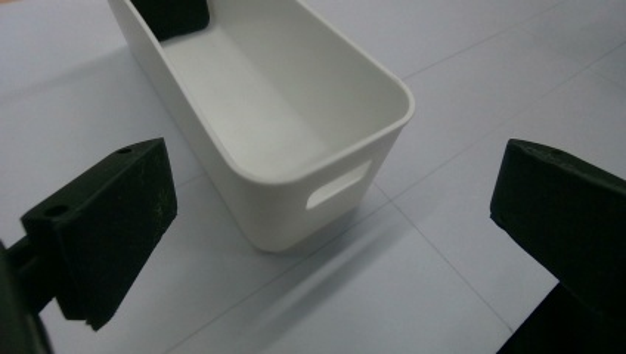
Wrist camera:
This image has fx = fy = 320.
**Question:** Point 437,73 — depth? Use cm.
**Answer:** Depth: 32.4 centimeters.

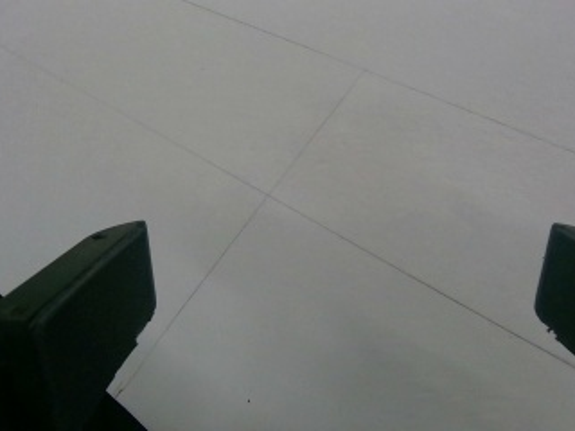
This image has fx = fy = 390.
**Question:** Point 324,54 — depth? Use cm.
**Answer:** Depth: 22.8 centimeters.

